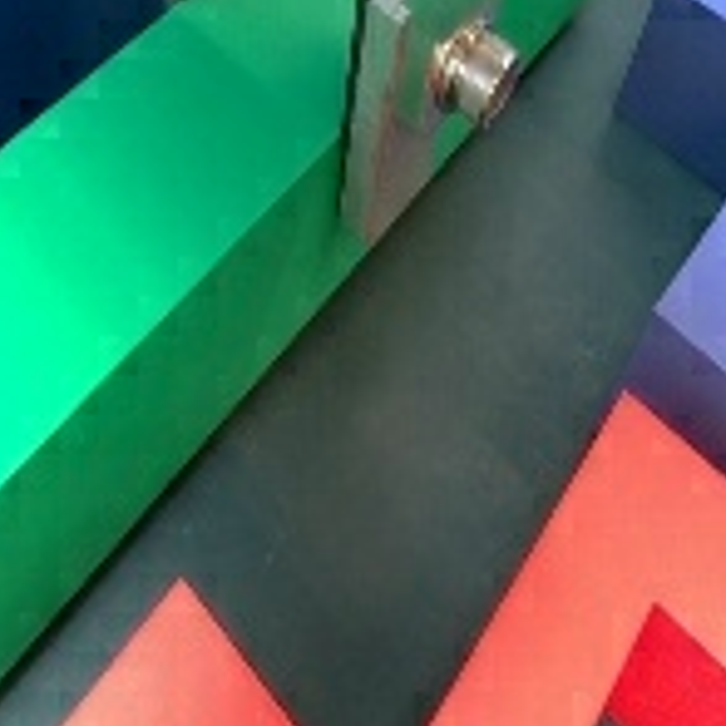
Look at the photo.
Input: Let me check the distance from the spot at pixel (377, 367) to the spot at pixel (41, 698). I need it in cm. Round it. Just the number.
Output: 8
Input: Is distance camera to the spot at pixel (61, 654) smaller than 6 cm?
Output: nope
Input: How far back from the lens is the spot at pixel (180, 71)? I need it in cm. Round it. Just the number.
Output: 14
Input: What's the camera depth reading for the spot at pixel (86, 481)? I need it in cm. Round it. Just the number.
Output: 12
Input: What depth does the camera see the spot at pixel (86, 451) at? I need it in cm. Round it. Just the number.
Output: 12
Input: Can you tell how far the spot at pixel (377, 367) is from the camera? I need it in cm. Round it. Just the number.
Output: 16
